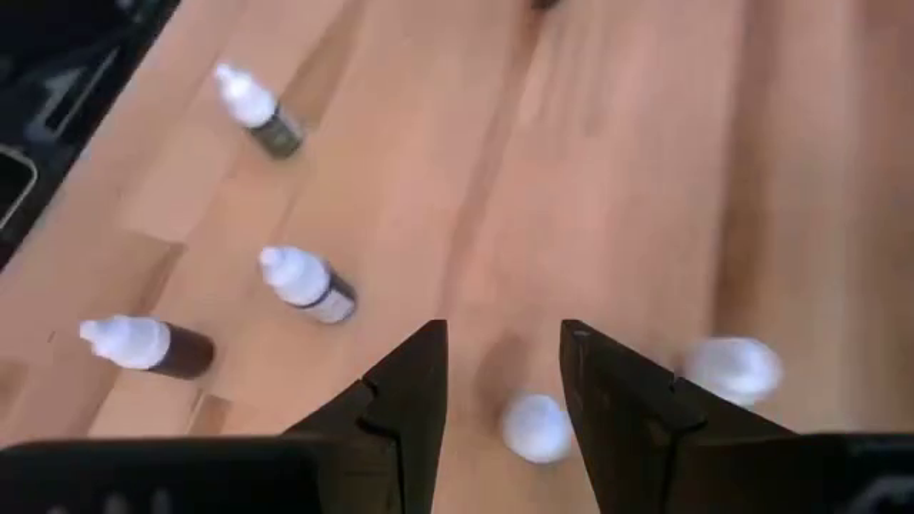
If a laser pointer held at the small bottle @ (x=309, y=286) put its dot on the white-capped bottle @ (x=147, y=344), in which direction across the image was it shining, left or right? left
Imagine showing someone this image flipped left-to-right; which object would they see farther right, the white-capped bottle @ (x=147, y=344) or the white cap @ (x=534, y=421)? the white-capped bottle
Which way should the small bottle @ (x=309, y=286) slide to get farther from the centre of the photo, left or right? left
